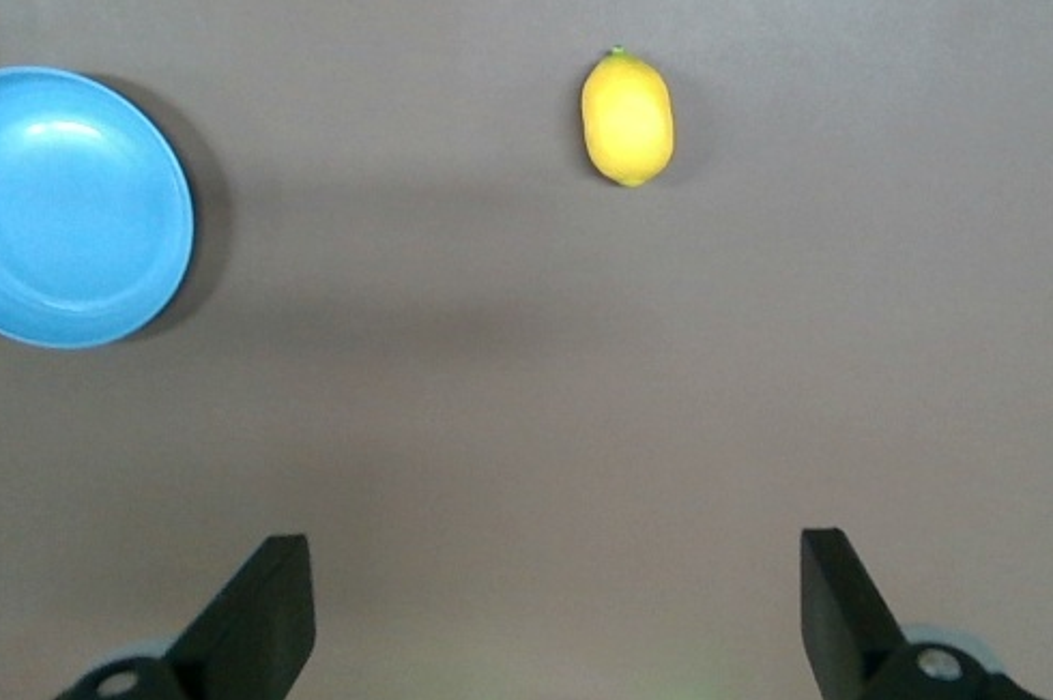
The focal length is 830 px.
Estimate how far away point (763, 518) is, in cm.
65.4
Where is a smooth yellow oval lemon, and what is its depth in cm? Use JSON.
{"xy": [624, 101], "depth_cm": 52.6}
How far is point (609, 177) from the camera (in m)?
0.598
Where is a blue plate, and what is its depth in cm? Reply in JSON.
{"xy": [56, 205], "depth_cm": 58.6}
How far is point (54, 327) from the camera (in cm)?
59.3
